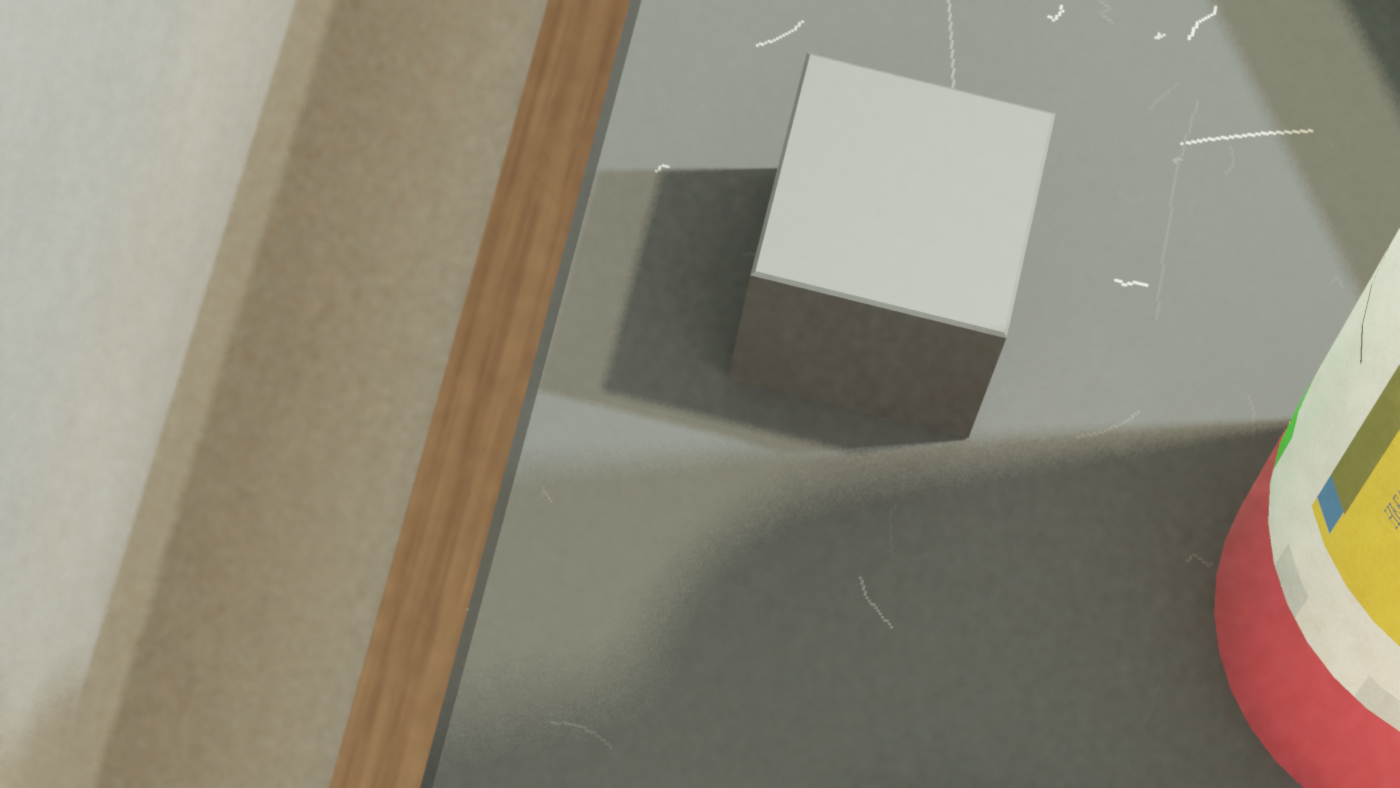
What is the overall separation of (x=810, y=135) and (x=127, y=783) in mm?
259

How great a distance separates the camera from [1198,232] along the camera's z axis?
629 mm

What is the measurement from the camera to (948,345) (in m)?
0.58

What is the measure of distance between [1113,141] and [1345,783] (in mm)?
122

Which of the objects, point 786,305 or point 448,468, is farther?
point 448,468

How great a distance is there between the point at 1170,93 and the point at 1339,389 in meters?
0.13

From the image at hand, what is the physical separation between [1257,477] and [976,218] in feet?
0.23

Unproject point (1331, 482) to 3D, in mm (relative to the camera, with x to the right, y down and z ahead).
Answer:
(90, 13, 530)

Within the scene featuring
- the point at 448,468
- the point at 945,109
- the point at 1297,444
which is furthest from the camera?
the point at 448,468

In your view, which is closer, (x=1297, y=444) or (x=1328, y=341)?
(x=1297, y=444)

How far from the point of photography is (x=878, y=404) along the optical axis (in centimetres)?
60.6

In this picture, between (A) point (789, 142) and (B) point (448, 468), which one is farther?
(B) point (448, 468)

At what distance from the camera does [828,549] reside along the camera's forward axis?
60.1cm

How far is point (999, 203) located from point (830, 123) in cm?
3.0

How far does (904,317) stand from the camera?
0.57 meters

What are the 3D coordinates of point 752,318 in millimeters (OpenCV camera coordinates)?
(8, -12, 588)

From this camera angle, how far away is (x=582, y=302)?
0.61 m

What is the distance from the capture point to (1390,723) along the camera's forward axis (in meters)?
0.55

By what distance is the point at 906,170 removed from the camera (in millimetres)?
583

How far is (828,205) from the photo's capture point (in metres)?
0.58

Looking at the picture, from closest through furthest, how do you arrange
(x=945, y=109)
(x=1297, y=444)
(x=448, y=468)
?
1. (x=1297, y=444)
2. (x=945, y=109)
3. (x=448, y=468)

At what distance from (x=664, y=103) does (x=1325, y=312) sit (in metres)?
0.12

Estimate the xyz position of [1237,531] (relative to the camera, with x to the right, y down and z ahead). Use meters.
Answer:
(0.086, 0.022, 0.593)
